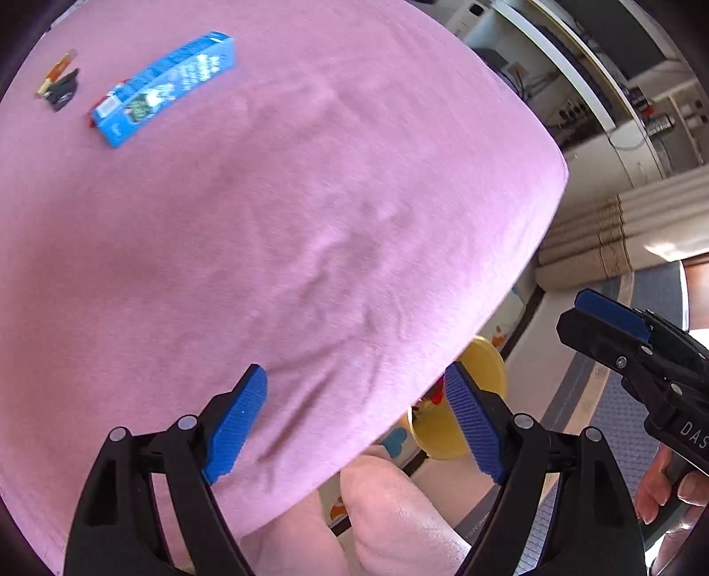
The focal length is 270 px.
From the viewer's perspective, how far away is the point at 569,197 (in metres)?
0.83

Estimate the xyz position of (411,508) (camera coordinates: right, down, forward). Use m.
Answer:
(0.104, 0.392, 0.382)

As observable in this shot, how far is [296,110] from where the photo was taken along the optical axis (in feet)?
0.77

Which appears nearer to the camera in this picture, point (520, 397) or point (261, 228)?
point (261, 228)

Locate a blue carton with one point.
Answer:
(163, 87)

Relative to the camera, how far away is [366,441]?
0.23 m

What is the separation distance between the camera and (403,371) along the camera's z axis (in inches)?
9.24

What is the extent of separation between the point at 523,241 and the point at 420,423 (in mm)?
599

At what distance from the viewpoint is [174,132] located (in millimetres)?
196

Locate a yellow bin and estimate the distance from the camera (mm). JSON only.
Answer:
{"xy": [480, 367], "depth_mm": 635}

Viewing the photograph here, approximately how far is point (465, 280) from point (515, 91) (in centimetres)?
140.2

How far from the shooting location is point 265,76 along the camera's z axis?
8.91 inches

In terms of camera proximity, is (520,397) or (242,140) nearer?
(242,140)

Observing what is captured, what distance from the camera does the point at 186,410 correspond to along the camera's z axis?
180mm

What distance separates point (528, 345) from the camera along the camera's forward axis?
2.616 ft

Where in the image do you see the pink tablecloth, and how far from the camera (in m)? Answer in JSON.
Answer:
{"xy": [288, 199], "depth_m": 0.223}

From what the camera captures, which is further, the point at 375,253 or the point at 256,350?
the point at 375,253

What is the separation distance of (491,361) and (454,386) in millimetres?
573

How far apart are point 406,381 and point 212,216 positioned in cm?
22.7

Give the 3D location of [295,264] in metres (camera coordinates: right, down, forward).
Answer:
(-0.049, -0.026, 0.220)

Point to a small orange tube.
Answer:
(56, 73)
